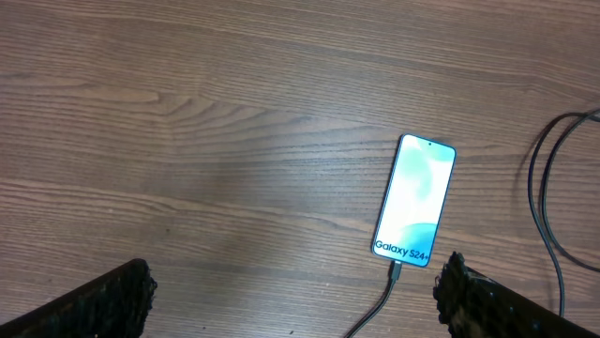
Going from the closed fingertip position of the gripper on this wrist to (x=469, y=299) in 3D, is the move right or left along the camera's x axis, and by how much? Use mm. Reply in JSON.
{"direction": "right", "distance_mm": 46}

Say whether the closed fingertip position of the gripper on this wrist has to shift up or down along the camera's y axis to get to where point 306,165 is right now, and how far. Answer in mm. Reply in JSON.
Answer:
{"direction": "up", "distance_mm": 38}

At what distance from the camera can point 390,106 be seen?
39.3 centimetres

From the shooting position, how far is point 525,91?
41.2 cm

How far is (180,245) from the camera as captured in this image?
1.181ft

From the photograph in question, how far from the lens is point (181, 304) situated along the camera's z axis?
0.357 m

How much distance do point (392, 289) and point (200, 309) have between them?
0.236 meters

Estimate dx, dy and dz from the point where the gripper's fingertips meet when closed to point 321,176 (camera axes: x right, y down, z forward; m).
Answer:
(0.026, -0.024, 0.285)

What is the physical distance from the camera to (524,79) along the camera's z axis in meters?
0.413

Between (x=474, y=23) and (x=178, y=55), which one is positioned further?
(x=474, y=23)

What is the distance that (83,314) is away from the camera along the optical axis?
6.7 centimetres

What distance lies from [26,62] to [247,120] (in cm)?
26.4

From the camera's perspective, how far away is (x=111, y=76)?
362mm

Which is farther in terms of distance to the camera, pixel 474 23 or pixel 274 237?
pixel 474 23

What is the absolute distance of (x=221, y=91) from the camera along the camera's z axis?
37.3cm

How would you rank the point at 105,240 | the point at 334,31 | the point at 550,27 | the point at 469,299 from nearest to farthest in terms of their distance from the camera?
the point at 469,299
the point at 105,240
the point at 334,31
the point at 550,27

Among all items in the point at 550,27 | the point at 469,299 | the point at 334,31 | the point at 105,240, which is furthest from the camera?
the point at 550,27

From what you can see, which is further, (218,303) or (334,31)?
(334,31)

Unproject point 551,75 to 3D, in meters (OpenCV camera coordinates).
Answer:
(0.347, -0.130, 0.417)

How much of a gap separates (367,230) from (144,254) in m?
0.270

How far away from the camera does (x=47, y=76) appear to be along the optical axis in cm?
35.5

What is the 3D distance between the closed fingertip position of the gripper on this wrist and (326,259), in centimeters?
29.3

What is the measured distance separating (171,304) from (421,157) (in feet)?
1.157

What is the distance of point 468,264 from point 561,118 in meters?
0.240

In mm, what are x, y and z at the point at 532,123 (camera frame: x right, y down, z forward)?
(316, -63, 411)

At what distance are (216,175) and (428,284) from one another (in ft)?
0.987

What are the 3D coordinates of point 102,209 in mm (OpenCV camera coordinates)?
(-232, 47, 354)
